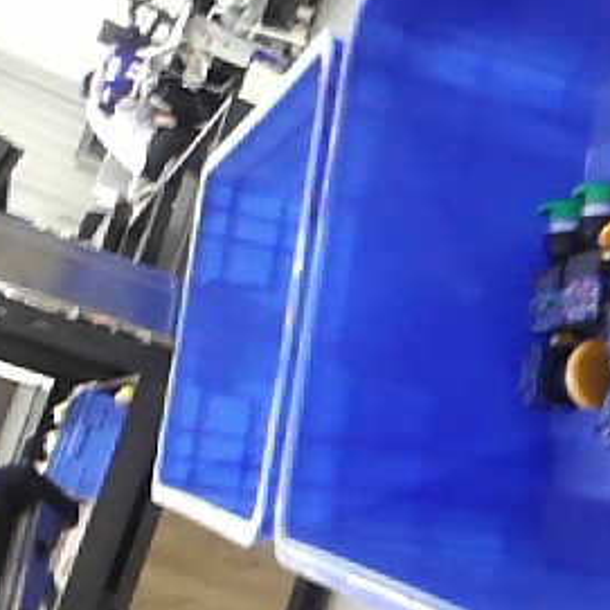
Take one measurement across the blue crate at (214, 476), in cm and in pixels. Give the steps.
Real span ≈ 32.4 cm
Opposite edges: (209, 527), (271, 106)
Apparent span = sqrt((271 - 209)^2 + (527 - 106)^2) = 426 px
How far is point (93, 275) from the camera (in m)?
1.083
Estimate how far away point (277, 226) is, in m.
1.083
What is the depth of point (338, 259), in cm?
62.9
